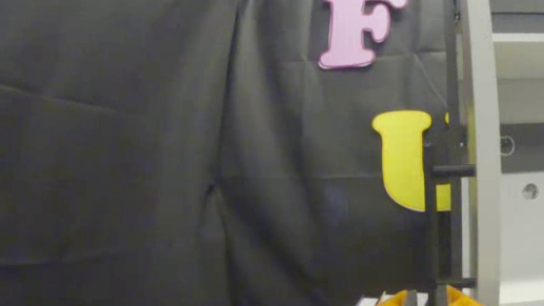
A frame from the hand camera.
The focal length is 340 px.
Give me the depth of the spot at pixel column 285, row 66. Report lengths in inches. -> approximately 31.3 in
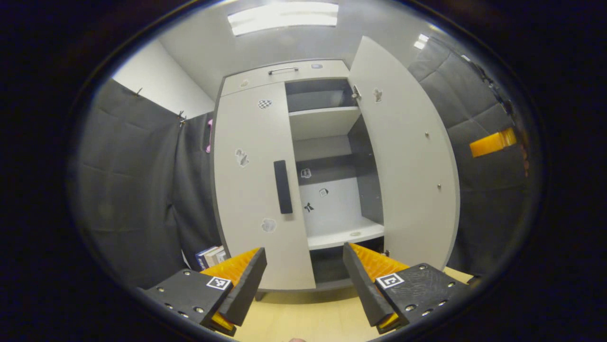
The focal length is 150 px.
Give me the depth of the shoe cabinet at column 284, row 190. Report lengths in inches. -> approximately 14.8 in
